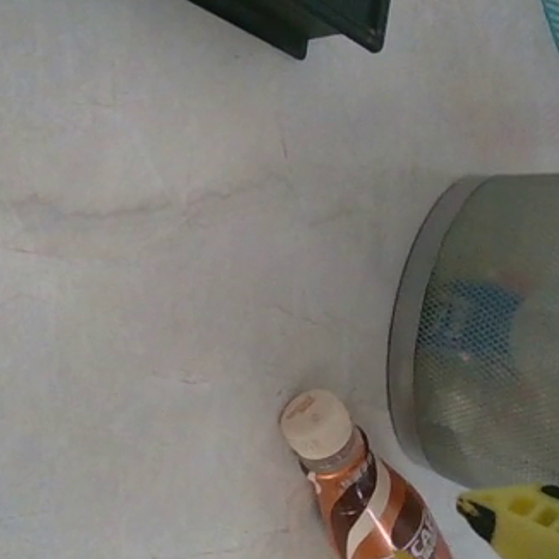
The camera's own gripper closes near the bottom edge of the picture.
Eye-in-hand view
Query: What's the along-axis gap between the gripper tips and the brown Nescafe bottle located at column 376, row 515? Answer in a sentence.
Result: The remaining forward travel before the fingers are even with the brown Nescafe bottle located at column 376, row 515 is 19.4 cm.
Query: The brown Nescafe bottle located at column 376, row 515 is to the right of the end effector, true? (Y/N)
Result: Y.
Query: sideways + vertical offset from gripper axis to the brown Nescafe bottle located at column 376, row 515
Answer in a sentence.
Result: To center the brown Nescafe bottle located at column 376, row 515 on the tool axis, the gripper moves 8.0 cm to the right and 17.7 cm down.
